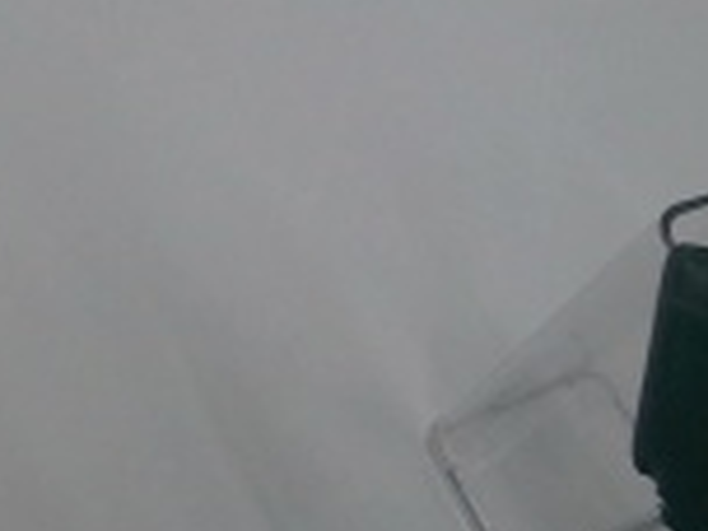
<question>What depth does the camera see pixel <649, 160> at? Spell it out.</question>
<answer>Thirty-five centimetres.</answer>
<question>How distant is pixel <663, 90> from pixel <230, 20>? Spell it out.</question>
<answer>Fifteen centimetres.</answer>
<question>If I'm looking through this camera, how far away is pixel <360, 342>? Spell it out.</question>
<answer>Twenty-eight centimetres.</answer>
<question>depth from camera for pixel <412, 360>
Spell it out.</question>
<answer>Twenty-eight centimetres.</answer>
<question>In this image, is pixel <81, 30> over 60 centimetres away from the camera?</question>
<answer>No.</answer>
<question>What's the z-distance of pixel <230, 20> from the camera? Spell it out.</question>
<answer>Thirty-two centimetres.</answer>
